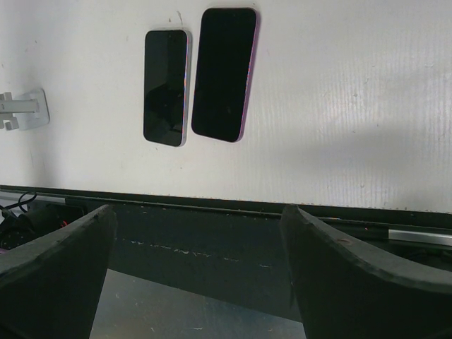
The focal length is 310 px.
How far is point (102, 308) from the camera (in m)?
0.598
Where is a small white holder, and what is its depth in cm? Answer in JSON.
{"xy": [0, 112], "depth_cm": 50.2}
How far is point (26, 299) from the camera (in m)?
0.075
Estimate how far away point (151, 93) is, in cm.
41.8
